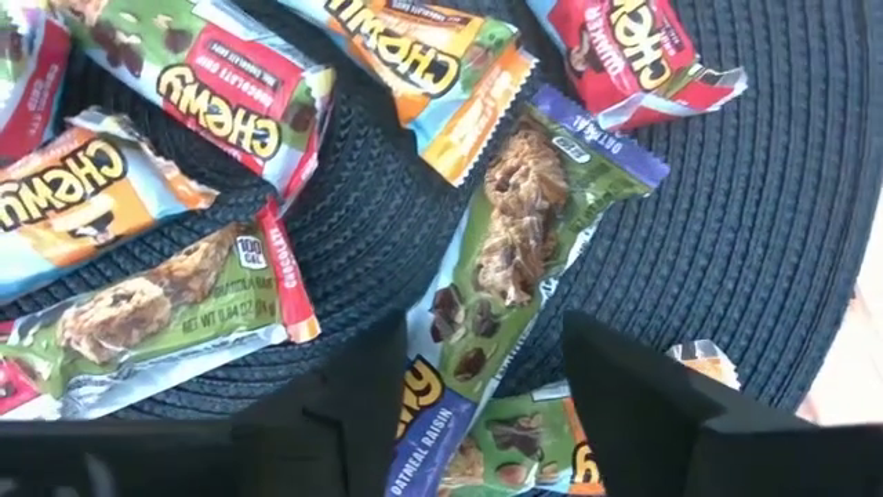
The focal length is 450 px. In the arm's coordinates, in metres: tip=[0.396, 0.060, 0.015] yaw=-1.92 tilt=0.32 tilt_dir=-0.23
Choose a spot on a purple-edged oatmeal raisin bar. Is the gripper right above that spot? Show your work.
Purple-edged oatmeal raisin bar: at (518, 235)
Spot straight below the gripper: (485, 328)
Offset right in the picture ≈ 0.008 m
Offset up in the picture ≈ 0.022 m
Picture right, in the arm's axes = (cos(yaw), sin(yaw)) = (cos(-1.92), sin(-1.92)) = (-0.342, -0.940)
Picture up, in the arm's axes = (-sin(yaw), cos(yaw)) = (0.940, -0.342)
Move = offset right * picture right + offset up * picture up = 0.008 * (-0.342, -0.940) + 0.022 * (0.940, -0.342) = (0.018, -0.015) m
Target = tip + move = (0.396, 0.060) + (0.018, -0.015) = (0.414, 0.045) m
Distance to move = sqrt(0.018^2 + (-0.015)^2) = 0.023 m
Lined up (within 0.02 m)? 0.023 >= 0.02, so no
